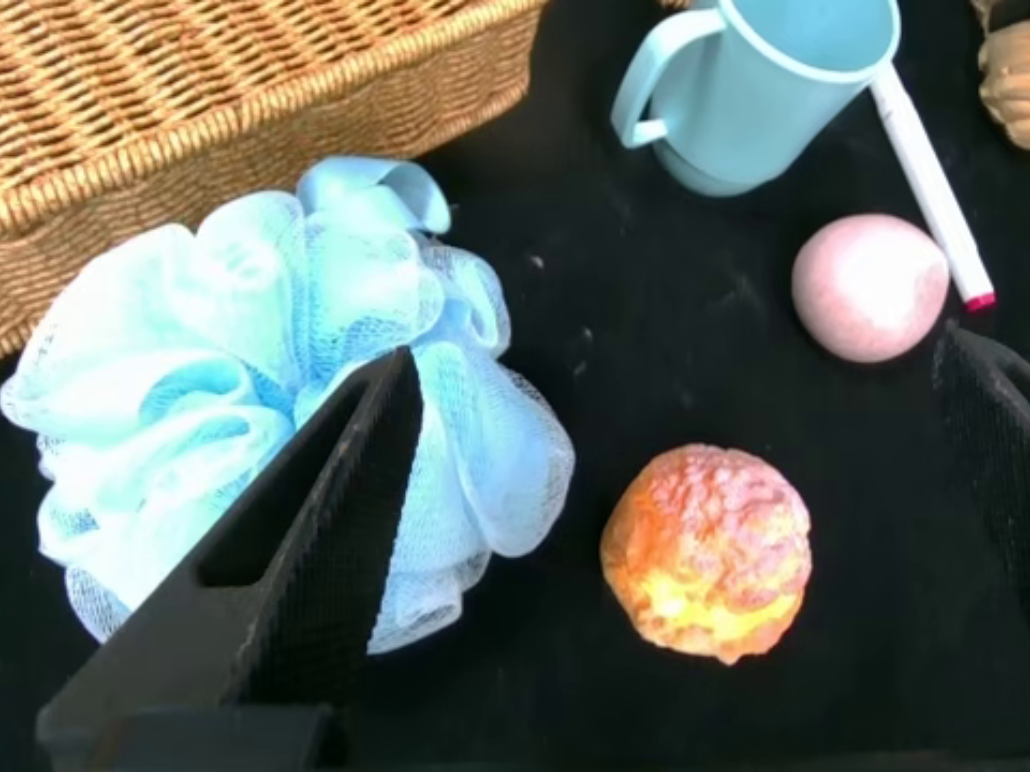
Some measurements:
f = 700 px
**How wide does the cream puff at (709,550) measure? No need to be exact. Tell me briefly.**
I'd put it at 7 centimetres.

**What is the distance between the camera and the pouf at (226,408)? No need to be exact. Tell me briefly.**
Maybe 15 centimetres.

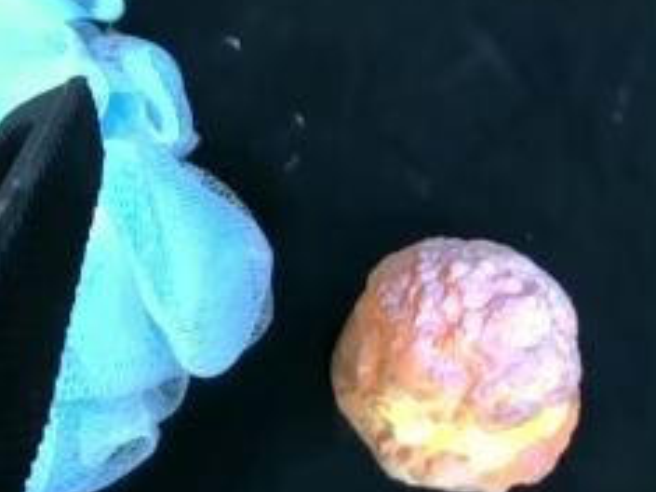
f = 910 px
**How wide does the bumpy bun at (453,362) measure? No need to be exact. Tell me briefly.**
I'd put it at 7 centimetres.

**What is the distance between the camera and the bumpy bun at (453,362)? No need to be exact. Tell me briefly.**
Maybe 25 centimetres.

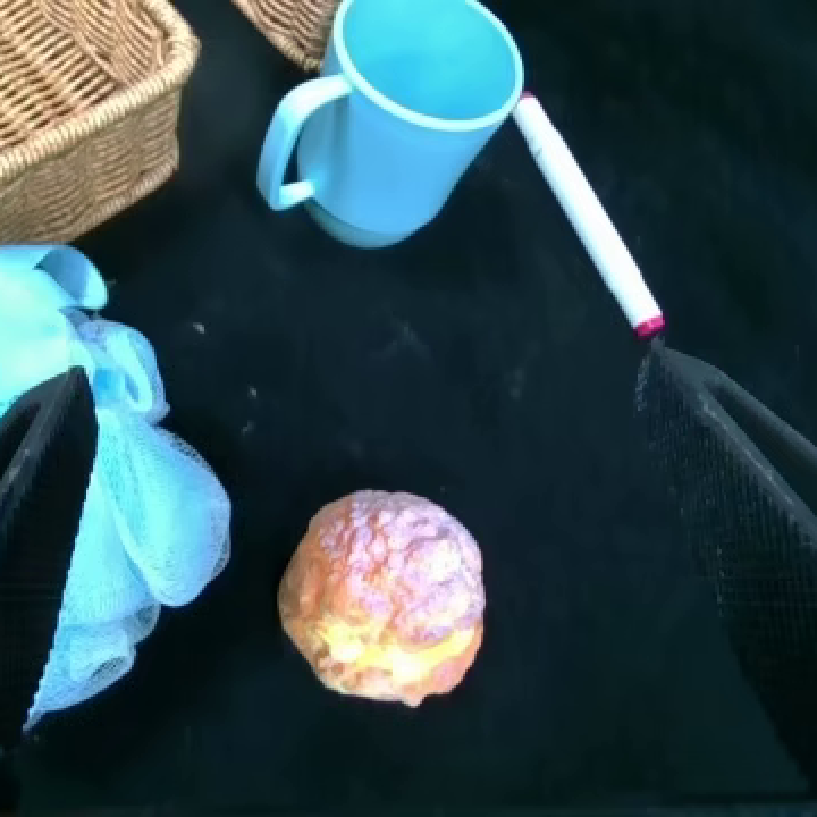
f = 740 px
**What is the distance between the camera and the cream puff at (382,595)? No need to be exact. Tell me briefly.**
Maybe 24 centimetres.

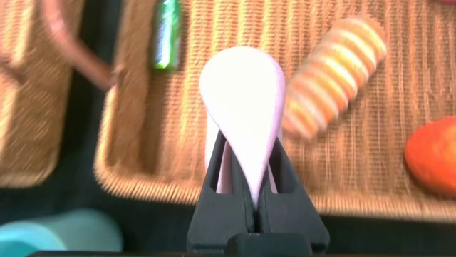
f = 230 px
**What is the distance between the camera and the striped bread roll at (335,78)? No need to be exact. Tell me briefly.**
Maybe 23 centimetres.

